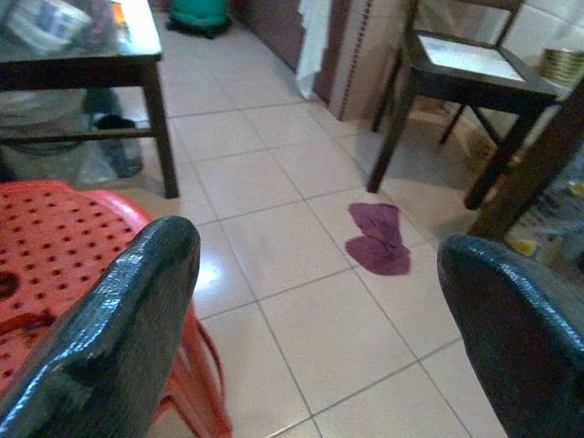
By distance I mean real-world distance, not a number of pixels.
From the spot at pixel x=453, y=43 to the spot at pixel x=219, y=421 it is 116.9 centimetres.
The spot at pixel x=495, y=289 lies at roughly 7.6 centimetres from the camera.
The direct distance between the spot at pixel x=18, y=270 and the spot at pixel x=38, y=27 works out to 52.2 centimetres.
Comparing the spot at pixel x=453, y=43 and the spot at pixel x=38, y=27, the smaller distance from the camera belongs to the spot at pixel x=38, y=27.
